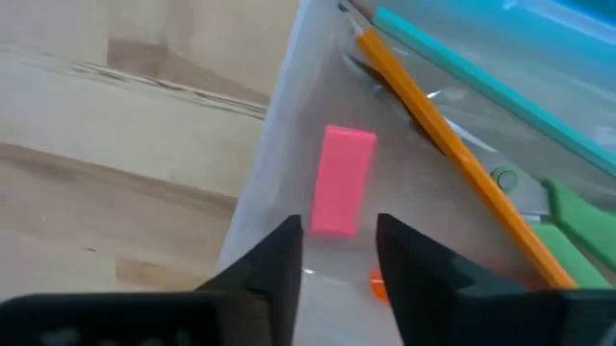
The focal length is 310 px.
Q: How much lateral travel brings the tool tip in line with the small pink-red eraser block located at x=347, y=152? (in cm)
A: right: 0.3
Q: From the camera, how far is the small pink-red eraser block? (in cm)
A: 12.5
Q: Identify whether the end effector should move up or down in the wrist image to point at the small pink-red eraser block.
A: up
